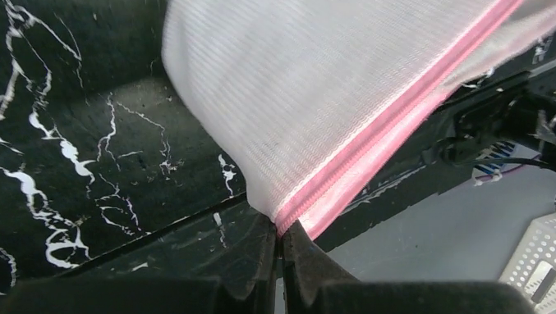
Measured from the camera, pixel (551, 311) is 71.7 centimeters away.
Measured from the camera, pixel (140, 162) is 26.0 centimeters away.
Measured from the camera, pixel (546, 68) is 45.7 centimeters away.
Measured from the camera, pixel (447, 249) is 54.9 centimeters away.
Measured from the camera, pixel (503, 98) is 42.5 centimeters away.
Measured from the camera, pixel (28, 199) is 23.5 centimeters away.
